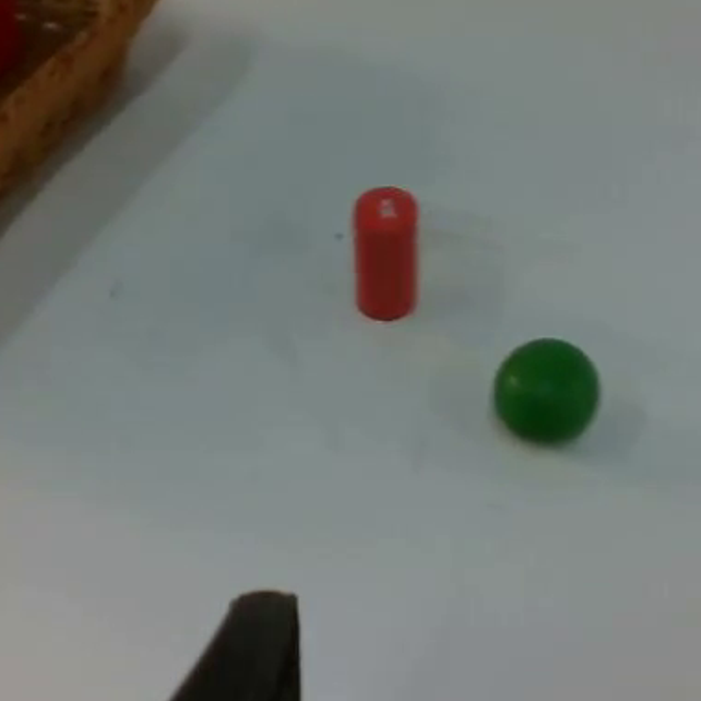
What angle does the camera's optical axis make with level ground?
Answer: 49°
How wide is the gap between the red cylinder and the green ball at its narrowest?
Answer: 6.6 cm
